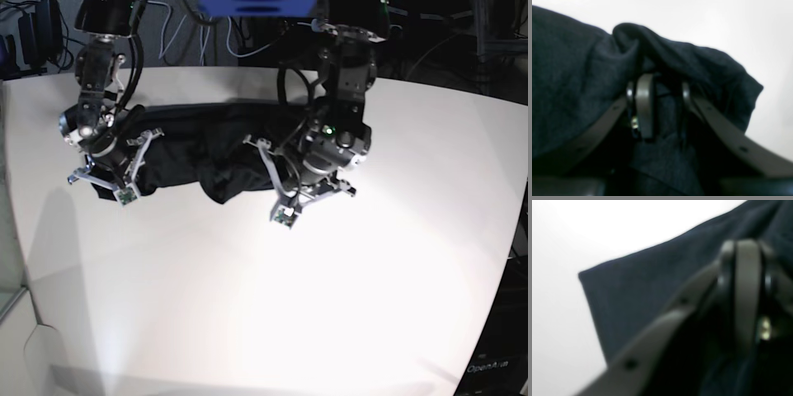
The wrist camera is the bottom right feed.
Question: How far back from the lens is the point at <604, 283>? Roughly is fine.
Answer: around 176mm

Question: Please give distance of the point at <604, 283> from the point at <655, 306>. Roughly is fine.
Answer: around 36mm

Question: Which is the closer of the two, the point at <552, 375> or the point at <655, 306>?
Answer: the point at <655, 306>

Question: How far from the camera would you say the point at <618, 255> is? Roughly is fine.
Answer: around 176mm

Question: How far is the point at <612, 304> from where the picture was taken? Roughly is fine.
Answer: around 171mm

Question: Distance between the point at <539, 285> and the point at <618, 255> please
Roughly is fine.
Answer: around 59mm

Question: Which is closer: the point at <539, 285>, the point at <620, 371>?
Answer: the point at <620, 371>

